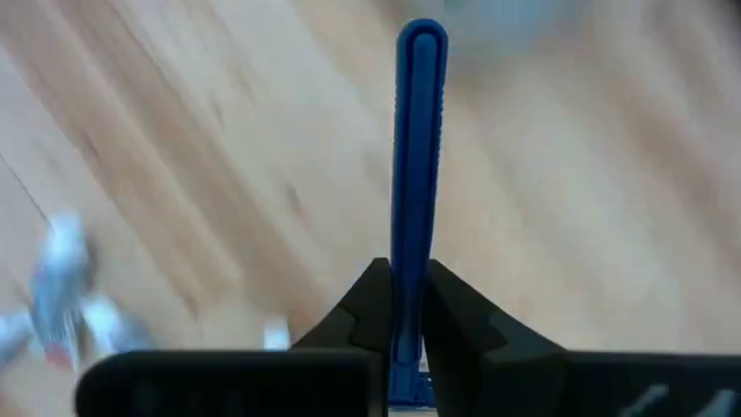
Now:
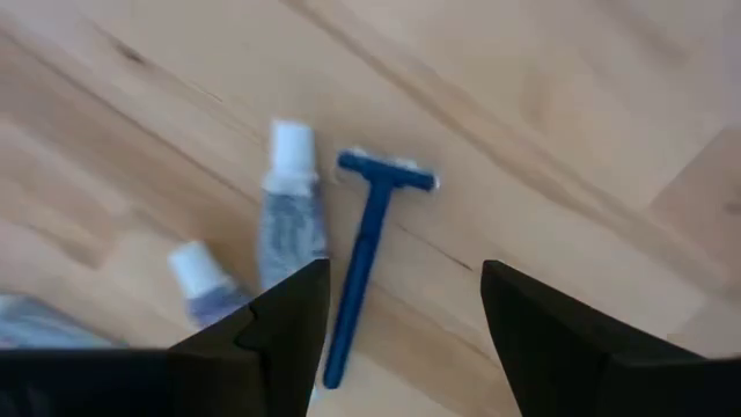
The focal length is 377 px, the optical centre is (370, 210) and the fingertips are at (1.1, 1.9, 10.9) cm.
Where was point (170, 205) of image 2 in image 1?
[270, 290]
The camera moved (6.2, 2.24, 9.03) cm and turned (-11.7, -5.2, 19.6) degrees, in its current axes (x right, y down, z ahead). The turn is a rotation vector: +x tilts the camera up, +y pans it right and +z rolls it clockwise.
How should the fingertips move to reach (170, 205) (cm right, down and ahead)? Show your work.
Same point in image 1: (270, 290)
Lens distortion: small
Corrected for the turn = (270, 290) rotated by (11.7, 5.2, -19.6) degrees = (326, 234)
Parallax in x = 326 - 170 = 156 px
Pixels from centre = 326 - 370 = -44 px
Depth = (focal length * move right - pixels from centre * move ahead) / parallax = (377 * 6.2 - (-44) * 9.03) / 156 = (2337.4 - (-397.32)) / 156 = 2734.72 / 156 = 17.5 cm
Right of the camera = (x - centre x) * depth / focal length = (170 - 370) * 17.5 / 377 = -9.3 cm
Down from the camera = (y - centre y) * depth / focal length = (205 - 210) * 17.5 / 377 = -0.2 cm
Offset = (right, down, depth) - fingertips = (-9.3, -0.2, 17.5) - (1.1, 1.9, 10.9) = (-10.4, -2.1, 6.6) cm
Between the fingers? no
